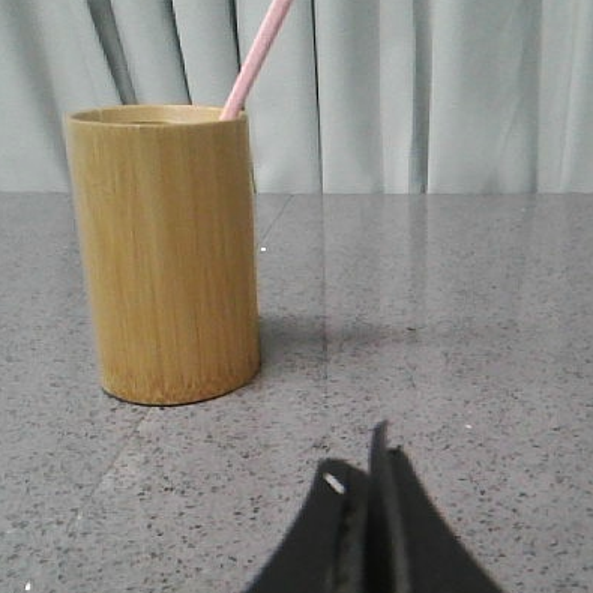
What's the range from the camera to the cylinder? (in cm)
32.3 centimetres.
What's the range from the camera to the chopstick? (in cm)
32.3 centimetres.
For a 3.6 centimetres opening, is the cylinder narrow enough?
Nope.
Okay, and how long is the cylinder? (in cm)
14.9 centimetres.
